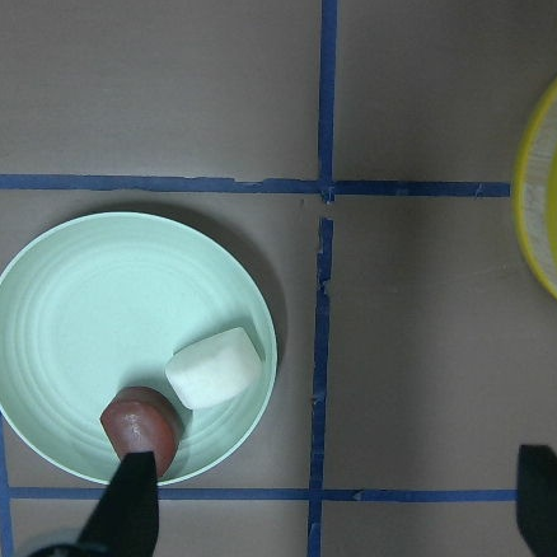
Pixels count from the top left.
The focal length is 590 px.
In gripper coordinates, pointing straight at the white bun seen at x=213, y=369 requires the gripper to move down.
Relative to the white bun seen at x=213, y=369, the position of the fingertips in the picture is lower.
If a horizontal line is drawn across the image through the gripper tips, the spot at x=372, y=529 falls below it.
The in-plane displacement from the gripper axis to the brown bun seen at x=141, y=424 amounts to 112 mm left and 83 mm down.
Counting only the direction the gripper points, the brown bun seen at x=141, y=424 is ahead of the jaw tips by 227 mm.
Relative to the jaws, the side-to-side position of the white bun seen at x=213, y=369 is 63 mm left.
